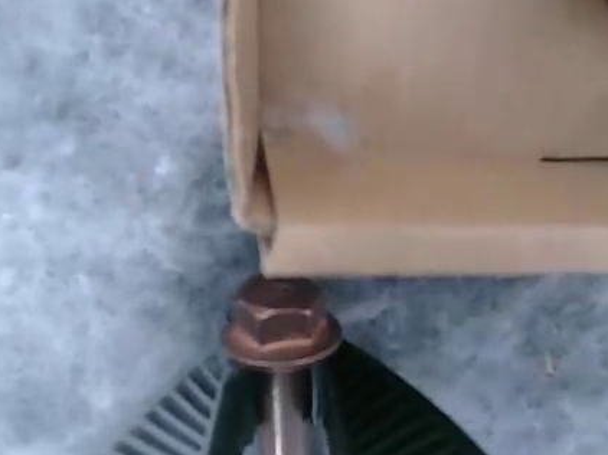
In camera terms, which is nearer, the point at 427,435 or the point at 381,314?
the point at 427,435

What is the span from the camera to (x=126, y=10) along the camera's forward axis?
0.11 metres

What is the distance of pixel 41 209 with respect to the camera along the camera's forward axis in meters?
0.12

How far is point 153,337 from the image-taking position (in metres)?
0.12

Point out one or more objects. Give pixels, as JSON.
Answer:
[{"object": "cardboard box", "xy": [481, 222]}]

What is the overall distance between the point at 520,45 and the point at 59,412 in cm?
10.6

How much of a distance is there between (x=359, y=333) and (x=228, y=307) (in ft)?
0.08

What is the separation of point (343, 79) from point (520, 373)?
67 millimetres

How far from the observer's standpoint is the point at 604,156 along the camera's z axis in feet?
0.37

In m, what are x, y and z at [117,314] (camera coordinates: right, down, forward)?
(-0.034, 0.016, 0.121)

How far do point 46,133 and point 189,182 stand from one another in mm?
24

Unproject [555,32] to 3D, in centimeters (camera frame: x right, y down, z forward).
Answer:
(4.1, -3.2, 10.8)

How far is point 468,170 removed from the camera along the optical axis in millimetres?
102

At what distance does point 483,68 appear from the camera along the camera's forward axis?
108 mm

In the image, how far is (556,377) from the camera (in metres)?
0.13

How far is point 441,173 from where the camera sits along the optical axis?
99mm

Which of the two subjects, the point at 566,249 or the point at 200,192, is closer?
the point at 566,249
